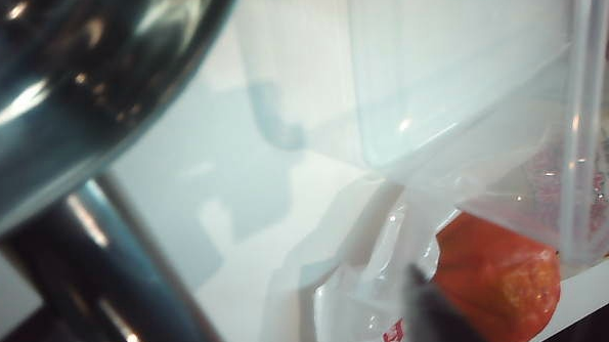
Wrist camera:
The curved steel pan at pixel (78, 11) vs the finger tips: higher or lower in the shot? The curved steel pan at pixel (78, 11) is higher in the shot.
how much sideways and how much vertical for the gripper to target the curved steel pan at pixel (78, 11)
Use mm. In the wrist camera view, aligning the jaws with the curved steel pan at pixel (78, 11) takes a move of 55 millimeters to the left and 36 millimeters up.
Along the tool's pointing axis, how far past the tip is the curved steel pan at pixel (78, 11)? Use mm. The forward distance from the fingertips along the gripper's pointing direction to the curved steel pan at pixel (78, 11) is 71 millimeters.
